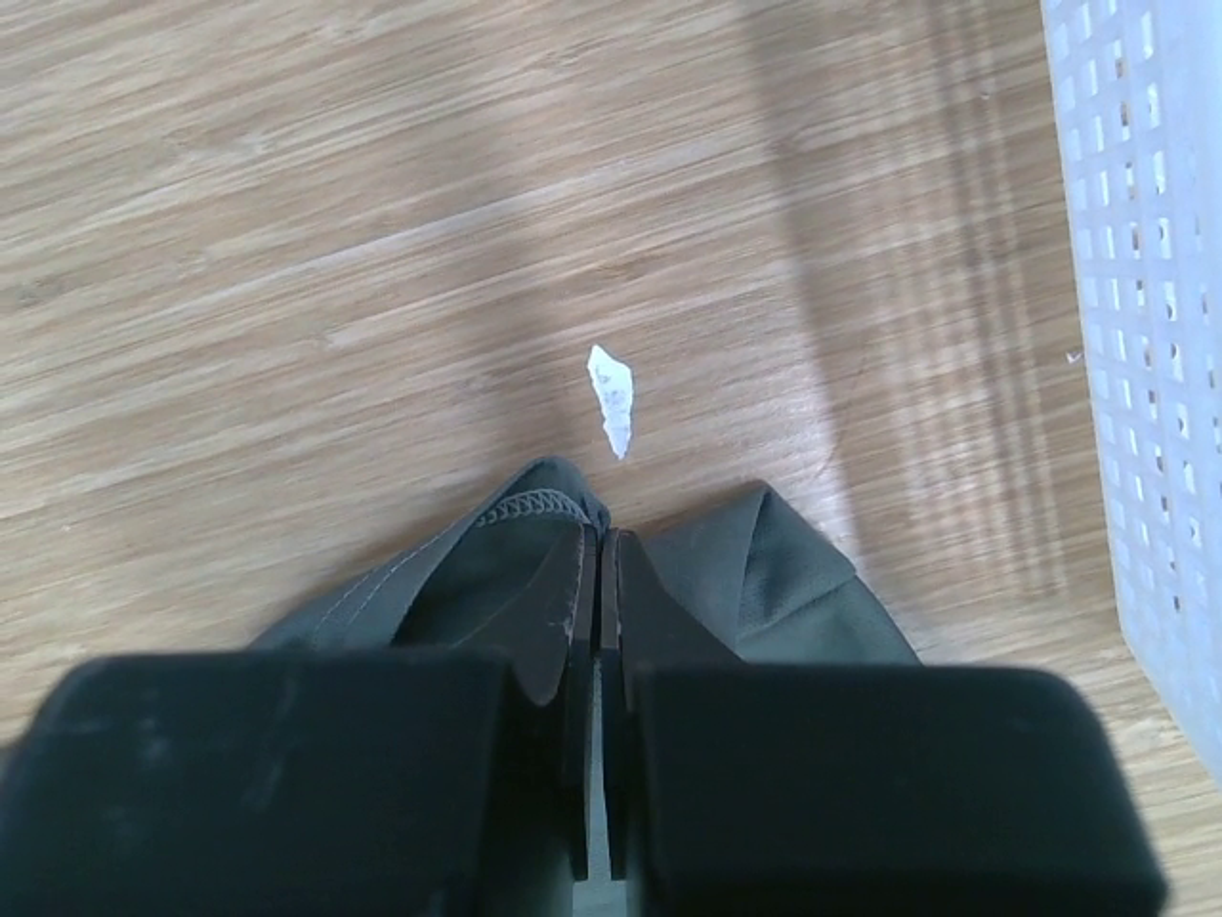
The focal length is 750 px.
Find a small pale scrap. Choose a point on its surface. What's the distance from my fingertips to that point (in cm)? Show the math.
Where the fingertips would meet: at (599, 548), depth ≈ 14.9 cm
Small pale scrap: at (608, 373), depth ≈ 19.2 cm
Forward = object depth − fingertip depth = 19.2 − 14.9 = 4.3 cm
Right of the fingertips ≈ 0.1 cm
Down from the fingertips ≈ -3.9 cm
Total distance = √(forward² + right² + down²) = √(4.3² + 0.1² + (-3.9)²) = 5.8 cm
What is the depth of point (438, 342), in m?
0.191
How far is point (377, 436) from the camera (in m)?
0.196
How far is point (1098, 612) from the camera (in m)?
0.200
